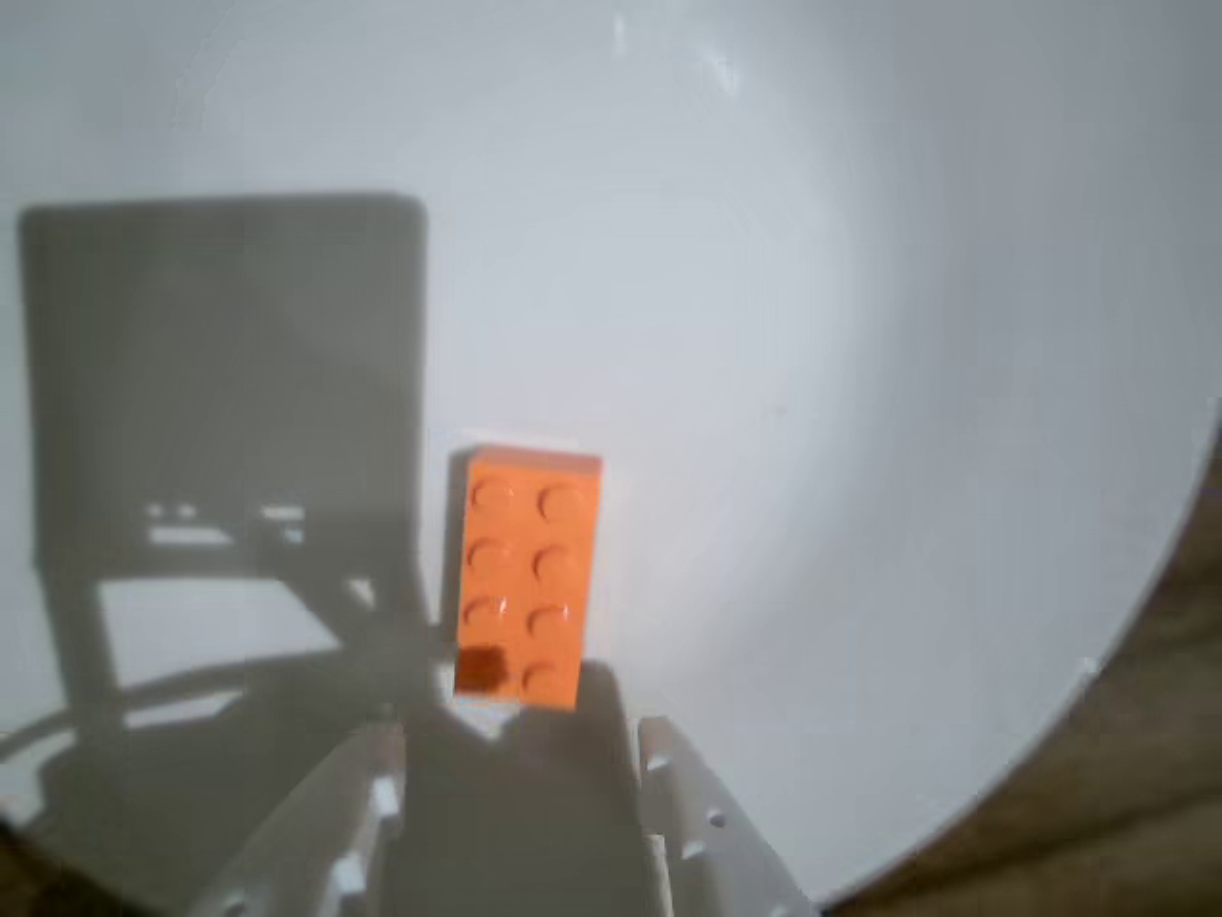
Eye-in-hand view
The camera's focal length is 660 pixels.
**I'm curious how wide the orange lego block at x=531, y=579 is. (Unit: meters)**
0.020 meters

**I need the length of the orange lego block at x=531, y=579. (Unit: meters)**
0.039 meters

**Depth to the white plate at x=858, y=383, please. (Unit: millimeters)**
102 millimeters

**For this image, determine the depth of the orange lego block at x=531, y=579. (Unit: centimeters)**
10.2 centimeters

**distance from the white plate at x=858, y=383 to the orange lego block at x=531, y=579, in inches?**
2.3 inches

